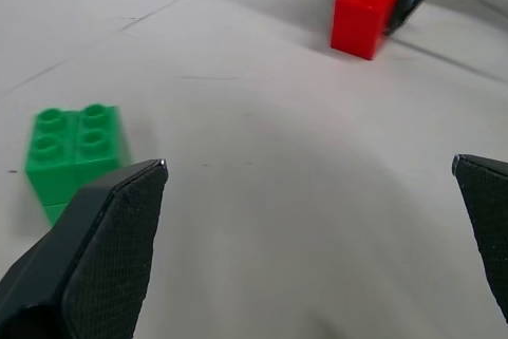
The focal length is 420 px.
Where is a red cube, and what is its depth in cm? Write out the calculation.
Pixel: (364, 2)
Edges: (335, 7), (386, 23)
Span in pixels = √((386 − 335)² + (23 − 7)²) = 53 px
True span ≈ 3.4 cm
Depth = focal length × true span / span in pixels = 420 × 3.4 / 53 = 26.9 cm
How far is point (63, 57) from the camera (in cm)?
28.3
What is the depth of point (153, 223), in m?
0.092
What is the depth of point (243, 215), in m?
0.180
